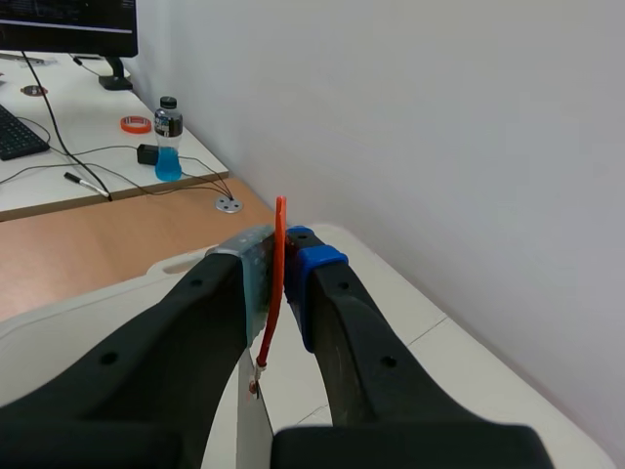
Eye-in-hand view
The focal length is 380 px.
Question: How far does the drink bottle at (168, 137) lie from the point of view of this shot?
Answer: 97.6 cm

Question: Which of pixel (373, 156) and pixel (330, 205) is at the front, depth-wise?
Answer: pixel (373, 156)

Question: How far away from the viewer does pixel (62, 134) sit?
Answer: 110.2 cm

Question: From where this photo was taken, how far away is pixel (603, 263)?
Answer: 51.9 cm

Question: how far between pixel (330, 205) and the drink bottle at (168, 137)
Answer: 45.8 cm

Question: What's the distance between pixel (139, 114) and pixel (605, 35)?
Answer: 129.7 cm

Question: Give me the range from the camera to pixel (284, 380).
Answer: 44.3 cm

